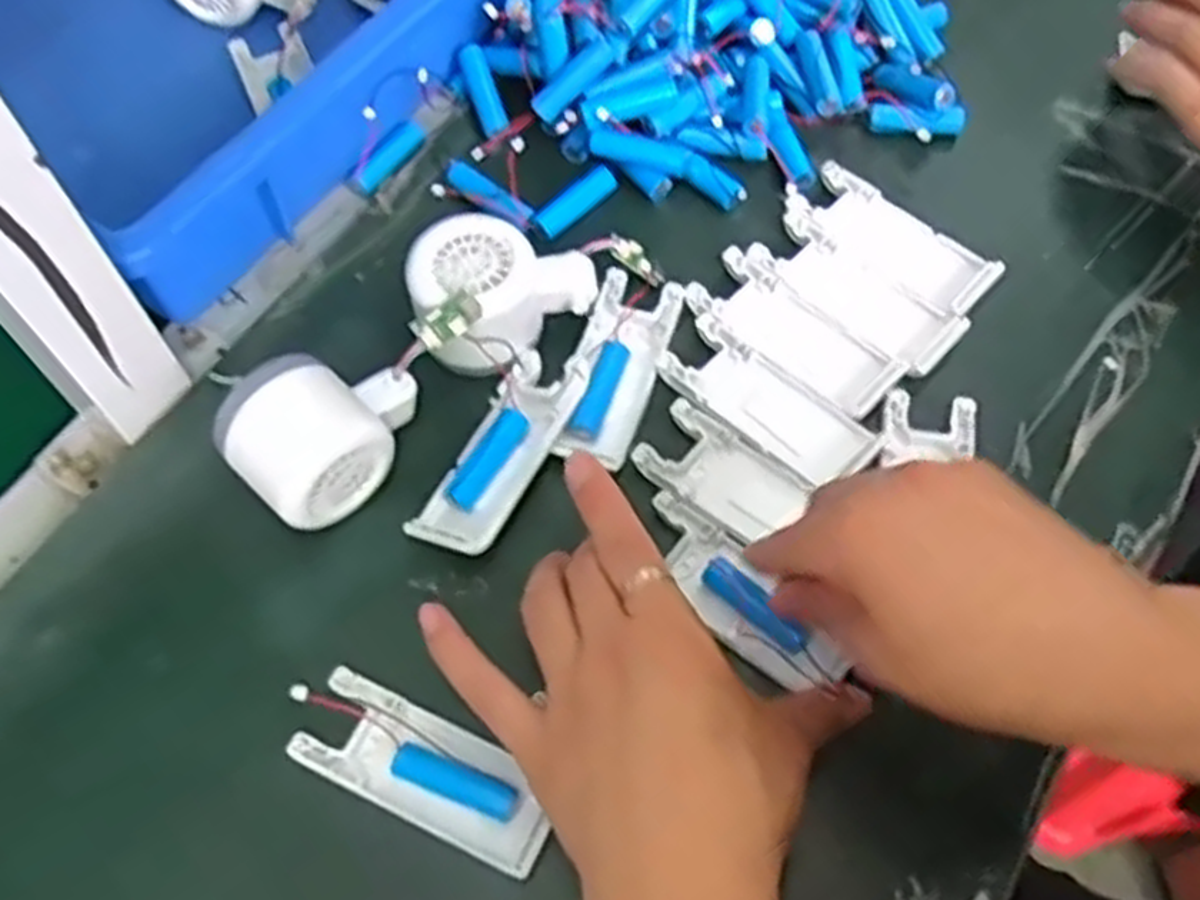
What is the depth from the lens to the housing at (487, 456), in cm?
47.0
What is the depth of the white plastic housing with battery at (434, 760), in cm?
40.9
